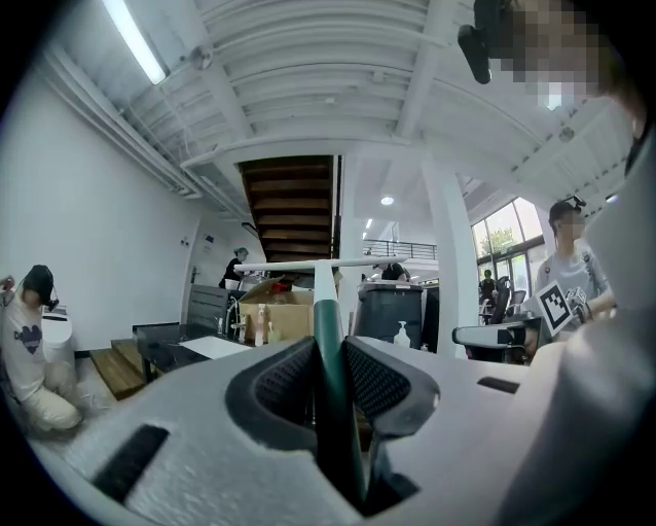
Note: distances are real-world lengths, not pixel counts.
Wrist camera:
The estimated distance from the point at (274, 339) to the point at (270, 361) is 93.6 centimeters.
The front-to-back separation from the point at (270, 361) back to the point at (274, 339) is 78.7 centimeters.
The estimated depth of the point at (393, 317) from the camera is 119.4 centimeters.
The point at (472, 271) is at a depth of 94.9 centimeters.
